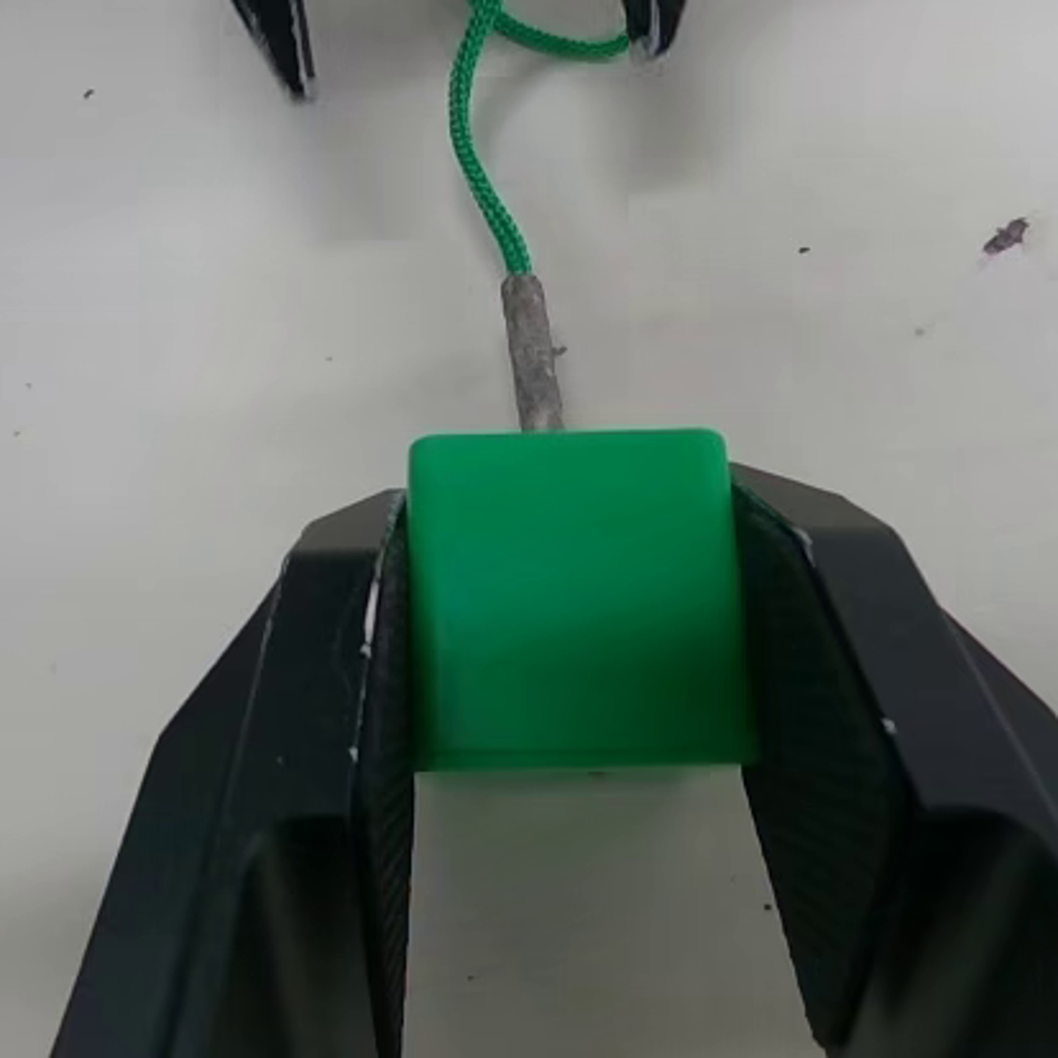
Q1. gripper aperture needed for the lime green block?
(A) 0.015 m
(B) 0.026 m
A1. B

Q2. What depth does the camera see the lime green block at?
(A) 0.127 m
(B) 0.203 m
(C) 0.080 m
A2. C

